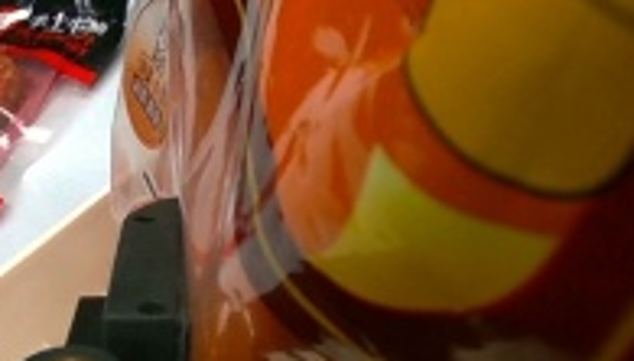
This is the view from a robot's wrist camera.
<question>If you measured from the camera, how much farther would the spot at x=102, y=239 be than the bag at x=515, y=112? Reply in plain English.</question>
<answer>I'd say 0.167 m.</answer>
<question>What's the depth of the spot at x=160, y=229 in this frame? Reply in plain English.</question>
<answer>Roughly 0.107 m.</answer>
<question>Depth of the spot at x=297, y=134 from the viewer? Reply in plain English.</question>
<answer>About 0.064 m.</answer>
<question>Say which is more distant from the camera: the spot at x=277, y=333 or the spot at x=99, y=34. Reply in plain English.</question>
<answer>The spot at x=99, y=34 sits farther back.</answer>
